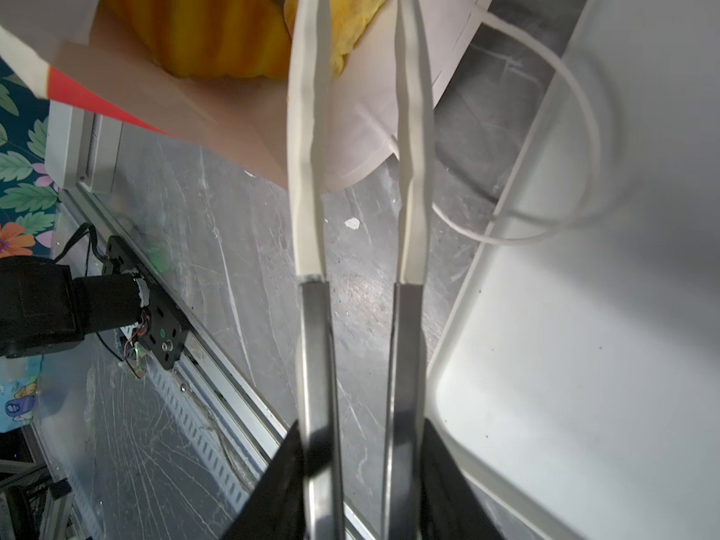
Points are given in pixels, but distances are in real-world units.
Query: Can you estimate how far the spot at (133, 153) is from the spot at (530, 429)?
Result: 51.3cm
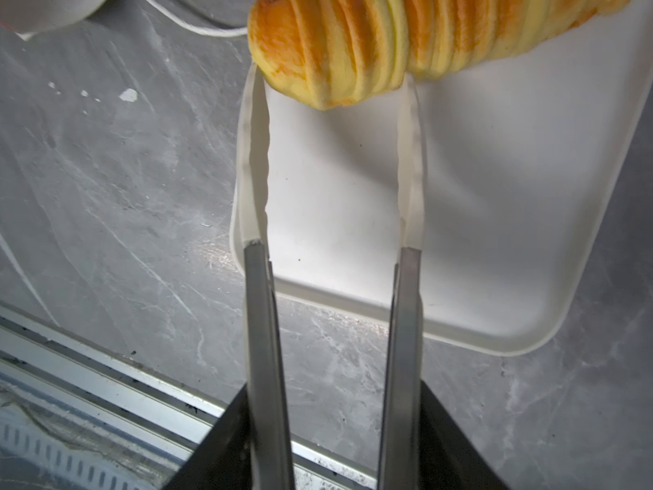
Query: Can you estimate how far the spot at (343, 375) is from the spot at (118, 431)?
Result: 20.5cm
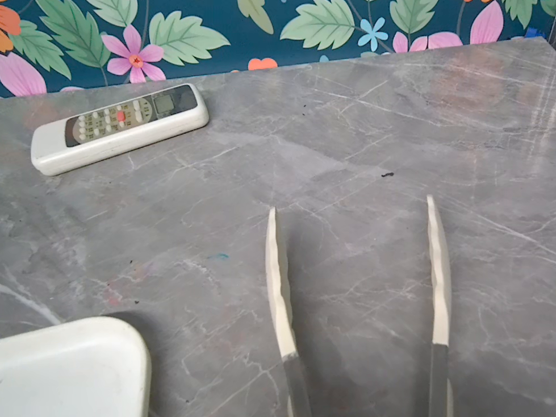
Query: Can you estimate how far the spot at (394, 213) is from the spot at (494, 137)?
Result: 11.1cm
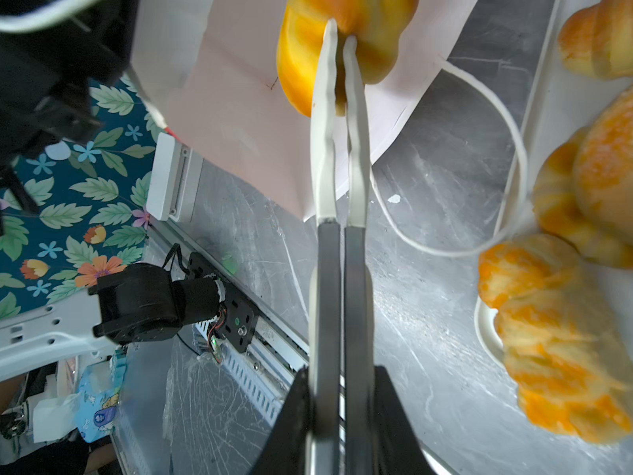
Query: Can you estimate how far the spot at (215, 348) is from the spot at (404, 425)?
Result: 43.7cm
